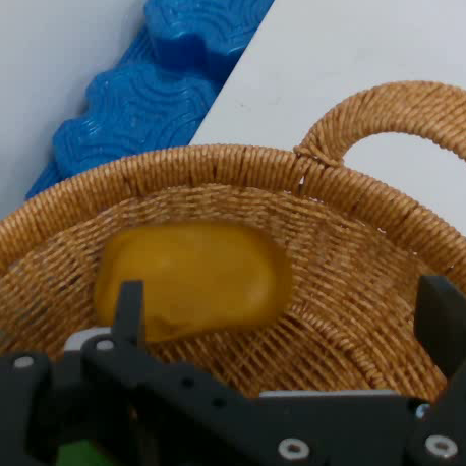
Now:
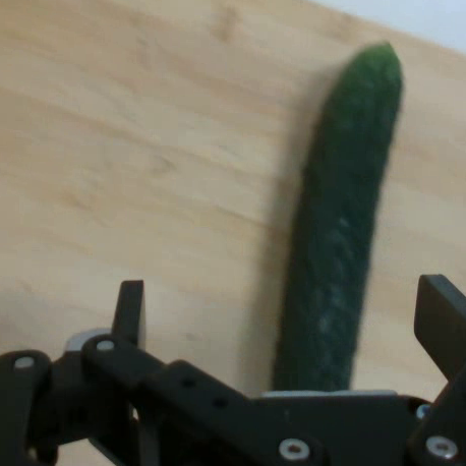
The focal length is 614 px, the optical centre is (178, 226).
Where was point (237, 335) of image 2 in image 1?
out of view
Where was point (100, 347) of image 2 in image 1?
on the gripper
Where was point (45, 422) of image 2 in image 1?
on the gripper
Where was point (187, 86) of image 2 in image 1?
out of view
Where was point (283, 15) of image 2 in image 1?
out of view
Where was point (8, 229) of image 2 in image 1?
out of view
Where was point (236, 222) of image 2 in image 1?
out of view
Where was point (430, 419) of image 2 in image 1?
on the gripper
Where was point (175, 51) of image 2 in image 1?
out of view
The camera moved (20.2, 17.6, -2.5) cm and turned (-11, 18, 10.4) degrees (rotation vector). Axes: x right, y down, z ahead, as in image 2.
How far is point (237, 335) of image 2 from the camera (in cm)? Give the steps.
In image 1: out of view, so can't triangulate
Depth ≈ 29.5 cm
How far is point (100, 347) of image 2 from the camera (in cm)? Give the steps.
In image 1: it moves with the camera, so can't triangulate
Depth ≈ 13.6 cm
